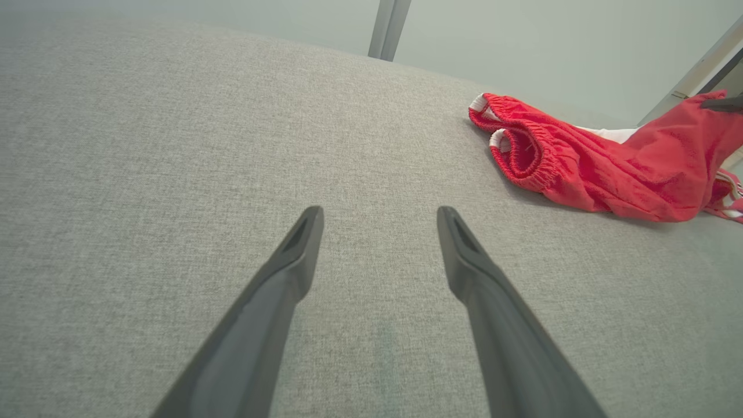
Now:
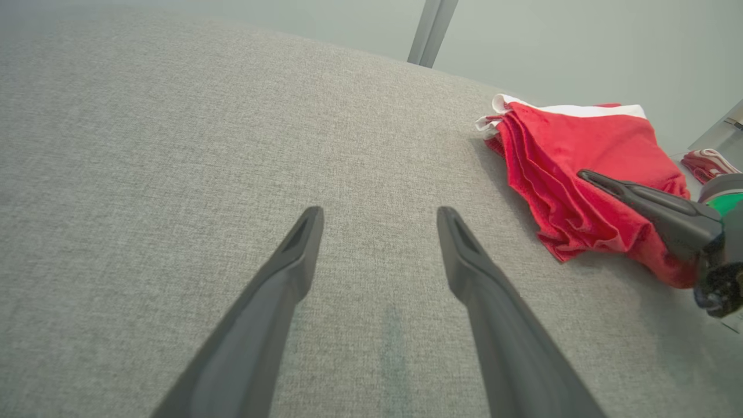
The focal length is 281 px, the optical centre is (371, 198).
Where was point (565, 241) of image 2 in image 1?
moved
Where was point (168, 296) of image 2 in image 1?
[134, 301]
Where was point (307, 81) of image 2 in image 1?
[262, 83]
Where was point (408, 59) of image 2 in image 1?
[369, 53]
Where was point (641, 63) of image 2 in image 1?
[588, 47]
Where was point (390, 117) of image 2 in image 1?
[346, 114]
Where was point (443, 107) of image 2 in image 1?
[397, 101]
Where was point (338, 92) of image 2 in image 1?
[294, 92]
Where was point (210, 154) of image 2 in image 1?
[166, 162]
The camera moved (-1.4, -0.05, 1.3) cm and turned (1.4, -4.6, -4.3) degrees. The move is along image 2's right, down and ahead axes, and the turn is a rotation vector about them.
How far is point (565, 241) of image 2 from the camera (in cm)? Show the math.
Match in image 1: it moved, so can't triangulate
Estimated depth ≈ 18.9 cm
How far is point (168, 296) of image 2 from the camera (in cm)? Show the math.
Match in image 1: (134, 301)
Lens distortion: too large to triangulate
Estimated depth ≈ 12.3 cm
